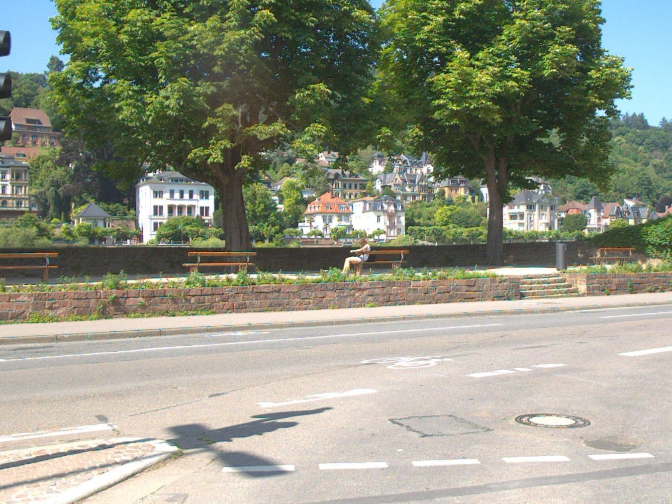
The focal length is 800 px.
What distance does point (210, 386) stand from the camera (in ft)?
31.3

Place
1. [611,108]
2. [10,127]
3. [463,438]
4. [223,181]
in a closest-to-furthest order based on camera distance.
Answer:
1. [10,127]
2. [463,438]
3. [223,181]
4. [611,108]

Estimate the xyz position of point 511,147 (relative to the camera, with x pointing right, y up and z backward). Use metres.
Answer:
(7.42, 4.24, -33.80)

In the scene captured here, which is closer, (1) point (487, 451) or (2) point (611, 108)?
(1) point (487, 451)

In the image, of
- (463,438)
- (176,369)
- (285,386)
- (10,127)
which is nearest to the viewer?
(10,127)

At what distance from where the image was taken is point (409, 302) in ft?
75.9

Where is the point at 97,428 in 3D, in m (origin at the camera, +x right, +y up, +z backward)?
(-2.17, -1.53, -7.43)

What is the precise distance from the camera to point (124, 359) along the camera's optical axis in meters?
11.9

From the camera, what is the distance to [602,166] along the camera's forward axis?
106ft

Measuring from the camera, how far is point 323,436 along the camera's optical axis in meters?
6.85

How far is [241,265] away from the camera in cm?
2330

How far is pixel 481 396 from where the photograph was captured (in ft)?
28.4

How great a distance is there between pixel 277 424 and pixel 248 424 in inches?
10.5

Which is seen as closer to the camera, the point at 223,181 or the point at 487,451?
the point at 487,451

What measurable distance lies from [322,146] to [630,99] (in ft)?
41.6

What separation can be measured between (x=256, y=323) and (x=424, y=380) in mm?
8694

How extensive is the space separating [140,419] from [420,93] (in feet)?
81.4

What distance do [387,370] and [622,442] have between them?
14.1ft

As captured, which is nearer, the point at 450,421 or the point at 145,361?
the point at 450,421

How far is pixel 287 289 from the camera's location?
21301mm

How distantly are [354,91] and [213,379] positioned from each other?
1951 centimetres

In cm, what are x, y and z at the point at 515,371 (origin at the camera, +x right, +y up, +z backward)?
(232, -148, -1026)

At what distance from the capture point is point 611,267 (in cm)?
2795
